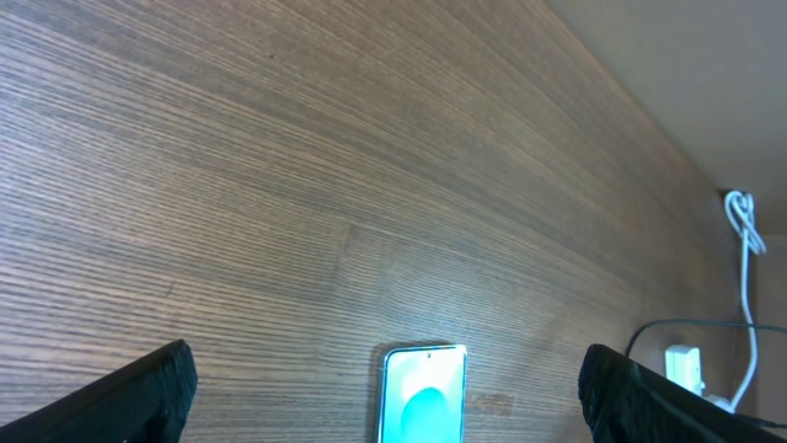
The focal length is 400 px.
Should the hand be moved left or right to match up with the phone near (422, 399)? For the phone near (422, 399), it's right.
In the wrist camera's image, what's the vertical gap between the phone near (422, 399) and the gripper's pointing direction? Target offset 14.6 cm down.
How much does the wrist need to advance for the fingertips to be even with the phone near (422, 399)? Still 11.2 cm.
